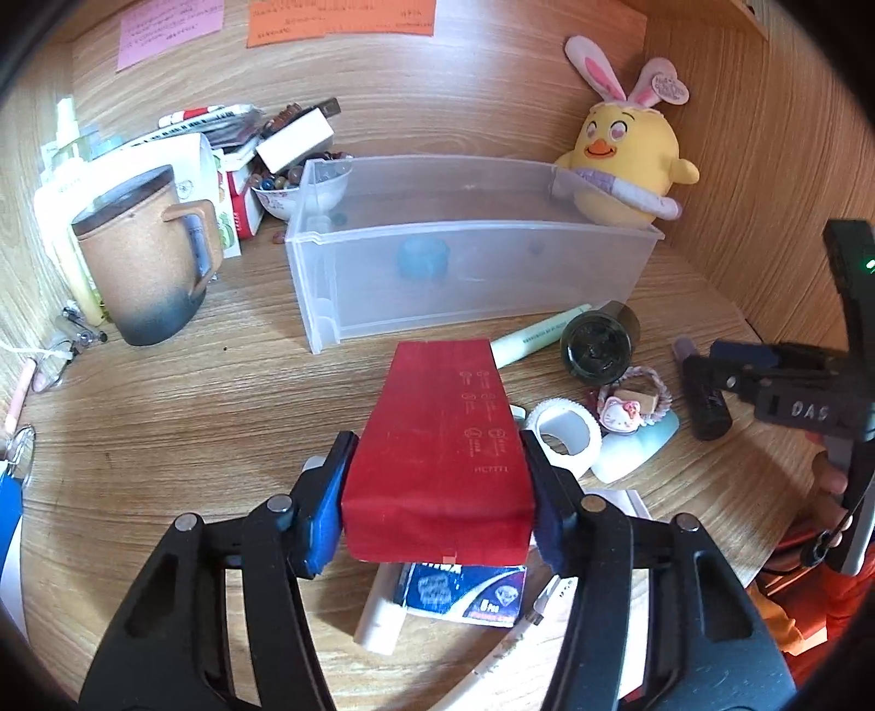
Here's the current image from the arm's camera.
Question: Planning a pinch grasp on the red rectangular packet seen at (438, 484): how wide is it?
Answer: 5.2 cm.

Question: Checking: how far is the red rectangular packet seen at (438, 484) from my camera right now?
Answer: 8.9 cm.

